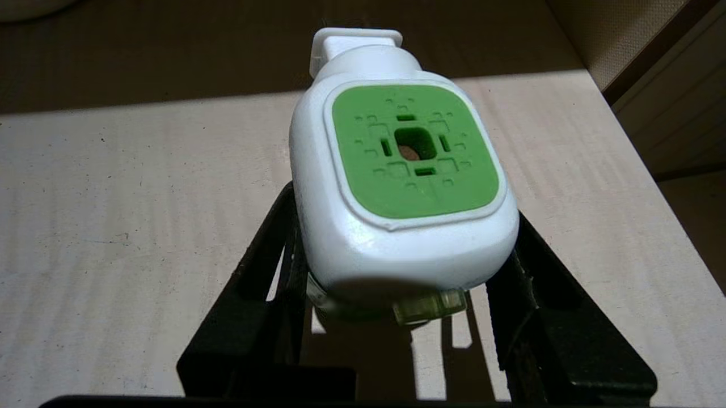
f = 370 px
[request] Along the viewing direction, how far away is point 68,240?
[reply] about 150 mm
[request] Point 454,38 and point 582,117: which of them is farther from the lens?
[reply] point 454,38
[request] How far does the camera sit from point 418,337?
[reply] about 146 mm
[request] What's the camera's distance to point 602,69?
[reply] about 214 mm
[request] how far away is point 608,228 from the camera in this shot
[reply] about 172 mm
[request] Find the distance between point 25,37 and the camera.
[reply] about 202 mm
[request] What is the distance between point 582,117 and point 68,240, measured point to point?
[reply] about 260 mm
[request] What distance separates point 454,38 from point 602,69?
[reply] about 90 mm
